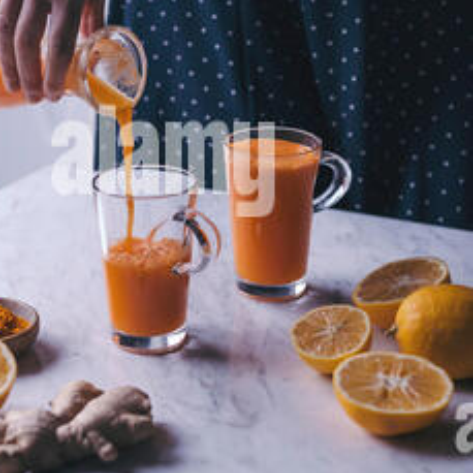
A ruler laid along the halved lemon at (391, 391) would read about 0.07 metres.
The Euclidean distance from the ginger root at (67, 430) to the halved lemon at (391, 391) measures 0.19 metres.
